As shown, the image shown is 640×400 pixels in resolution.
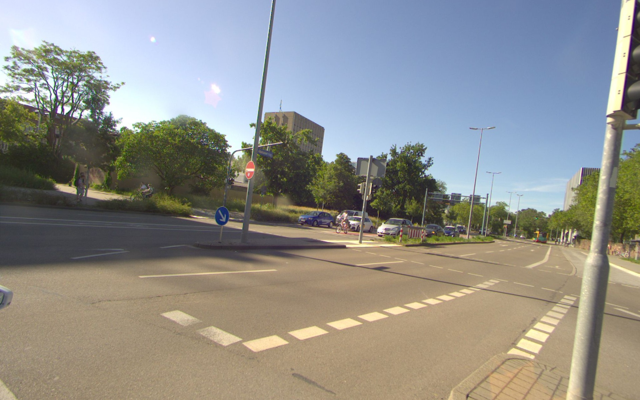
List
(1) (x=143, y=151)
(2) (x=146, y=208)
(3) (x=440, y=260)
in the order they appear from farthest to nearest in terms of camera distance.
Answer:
1. (1) (x=143, y=151)
2. (2) (x=146, y=208)
3. (3) (x=440, y=260)

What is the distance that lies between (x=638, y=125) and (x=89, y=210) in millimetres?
22593

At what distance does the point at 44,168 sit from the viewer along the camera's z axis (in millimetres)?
42003

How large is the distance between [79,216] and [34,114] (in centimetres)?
4524

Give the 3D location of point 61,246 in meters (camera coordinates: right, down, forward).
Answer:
(-5.99, 0.83, 7.57)

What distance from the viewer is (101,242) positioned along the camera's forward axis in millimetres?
8728

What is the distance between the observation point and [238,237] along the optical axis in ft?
46.6

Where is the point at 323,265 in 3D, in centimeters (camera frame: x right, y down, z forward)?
(7, 154, 933)

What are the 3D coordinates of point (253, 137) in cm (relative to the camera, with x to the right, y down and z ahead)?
(-946, -961, 4610)

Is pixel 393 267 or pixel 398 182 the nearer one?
pixel 393 267

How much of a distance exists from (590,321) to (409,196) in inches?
2707

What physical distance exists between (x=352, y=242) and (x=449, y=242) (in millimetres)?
12371

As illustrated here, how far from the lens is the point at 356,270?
9.27 m

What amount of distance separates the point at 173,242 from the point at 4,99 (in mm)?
45635

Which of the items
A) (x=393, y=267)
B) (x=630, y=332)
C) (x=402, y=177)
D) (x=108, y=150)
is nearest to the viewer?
(x=630, y=332)

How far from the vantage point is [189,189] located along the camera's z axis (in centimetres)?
4368

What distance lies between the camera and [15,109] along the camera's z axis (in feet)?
149

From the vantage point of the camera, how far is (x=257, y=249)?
1083cm

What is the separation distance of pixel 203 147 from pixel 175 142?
21.3 ft

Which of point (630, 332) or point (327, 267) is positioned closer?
point (630, 332)

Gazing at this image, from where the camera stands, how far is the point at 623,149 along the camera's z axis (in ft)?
8.53

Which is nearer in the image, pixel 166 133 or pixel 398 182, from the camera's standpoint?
pixel 166 133

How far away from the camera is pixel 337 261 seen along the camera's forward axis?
33.9ft
